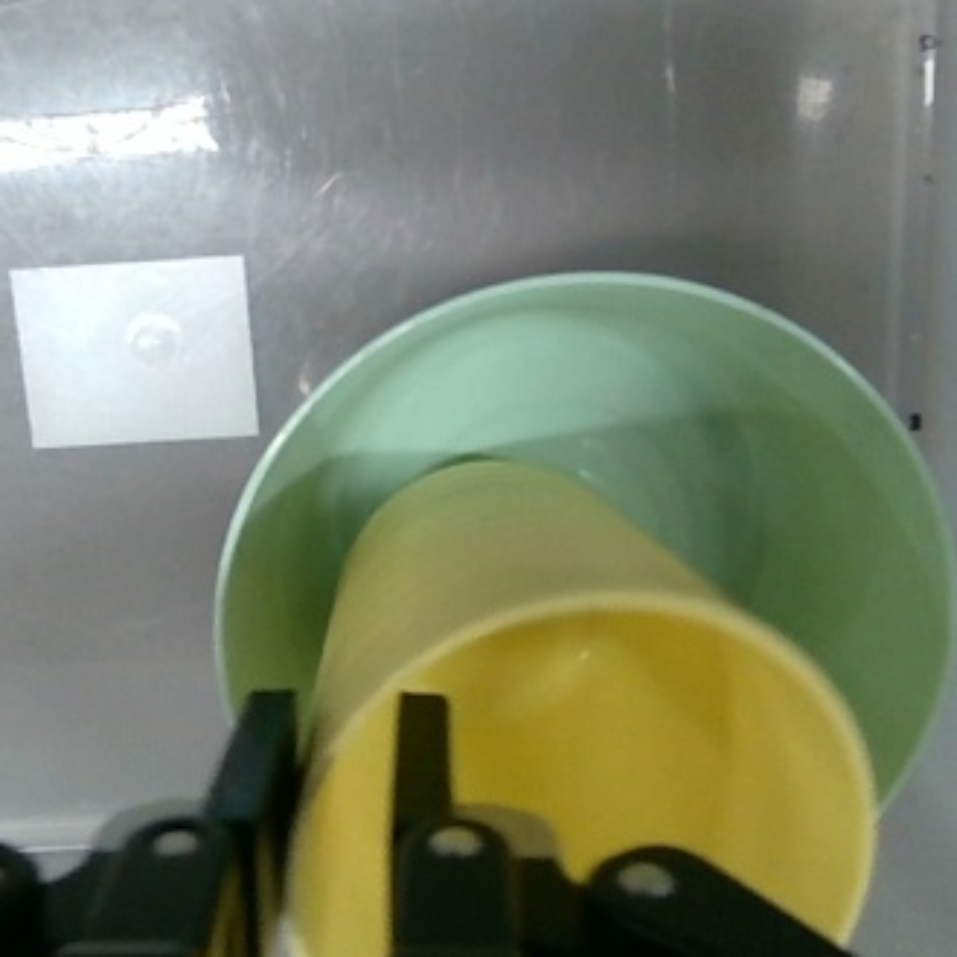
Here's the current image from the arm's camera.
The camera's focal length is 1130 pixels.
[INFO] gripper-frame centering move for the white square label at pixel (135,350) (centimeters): left 4.4; up 6.3
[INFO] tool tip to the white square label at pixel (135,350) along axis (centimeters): 6.0
